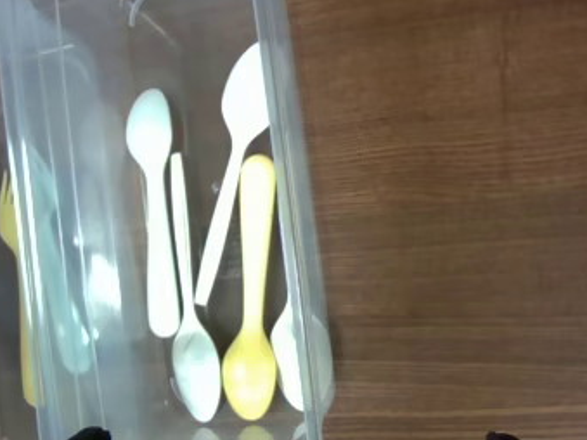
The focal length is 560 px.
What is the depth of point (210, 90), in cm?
36.2
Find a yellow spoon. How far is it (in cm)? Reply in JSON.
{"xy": [250, 373], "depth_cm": 33.6}
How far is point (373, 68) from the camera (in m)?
0.341
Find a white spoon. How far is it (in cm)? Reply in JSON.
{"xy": [149, 130], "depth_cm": 36.3}
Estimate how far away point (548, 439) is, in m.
0.312
